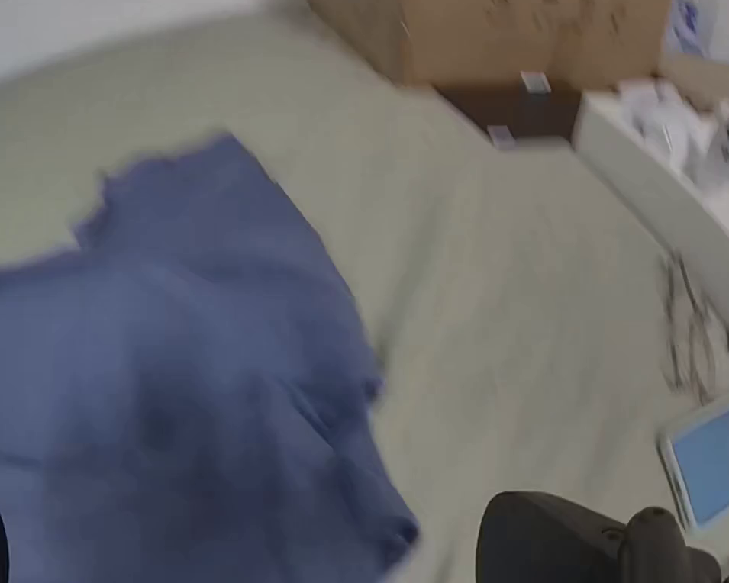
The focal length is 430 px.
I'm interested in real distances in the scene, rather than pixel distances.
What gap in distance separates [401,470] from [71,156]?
49.9 cm

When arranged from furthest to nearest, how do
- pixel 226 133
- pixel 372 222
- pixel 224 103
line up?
pixel 224 103 > pixel 226 133 > pixel 372 222

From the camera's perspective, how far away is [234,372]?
0.259m

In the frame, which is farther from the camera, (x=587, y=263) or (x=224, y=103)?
(x=224, y=103)

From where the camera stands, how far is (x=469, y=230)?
0.379 meters

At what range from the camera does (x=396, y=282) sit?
333 mm

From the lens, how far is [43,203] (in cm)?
36.9

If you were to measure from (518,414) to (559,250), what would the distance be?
0.555ft

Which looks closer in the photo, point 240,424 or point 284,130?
point 240,424

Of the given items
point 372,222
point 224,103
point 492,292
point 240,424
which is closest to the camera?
point 240,424

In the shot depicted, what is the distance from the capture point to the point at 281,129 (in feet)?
1.534

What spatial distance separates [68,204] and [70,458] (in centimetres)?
28.3

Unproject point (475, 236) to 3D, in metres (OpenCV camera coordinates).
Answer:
(0.098, -0.046, 0.374)

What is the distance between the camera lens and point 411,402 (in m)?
0.272

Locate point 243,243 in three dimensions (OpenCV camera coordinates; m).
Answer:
(-0.093, -0.038, 0.328)

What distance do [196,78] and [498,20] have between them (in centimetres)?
44.8

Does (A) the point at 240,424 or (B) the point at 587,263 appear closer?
(A) the point at 240,424

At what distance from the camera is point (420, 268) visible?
1.130 feet

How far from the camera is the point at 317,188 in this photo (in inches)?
15.69

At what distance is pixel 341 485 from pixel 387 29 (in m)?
0.575

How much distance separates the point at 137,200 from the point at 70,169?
147mm

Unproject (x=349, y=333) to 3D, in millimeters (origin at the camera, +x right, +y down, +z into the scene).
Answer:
(-9, 27, 288)

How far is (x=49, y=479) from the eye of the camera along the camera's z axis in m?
0.198
